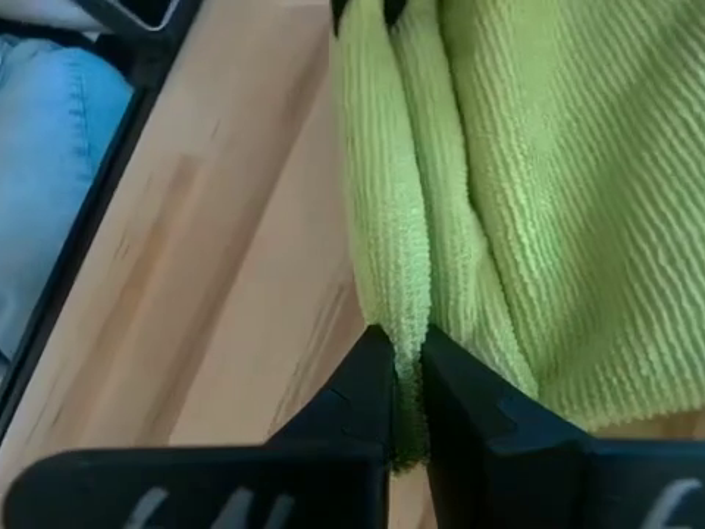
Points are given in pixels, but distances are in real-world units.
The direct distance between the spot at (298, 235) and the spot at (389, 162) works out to five centimetres.
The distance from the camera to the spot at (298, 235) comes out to fifteen centimetres.
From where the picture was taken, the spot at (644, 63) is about eleven centimetres away.
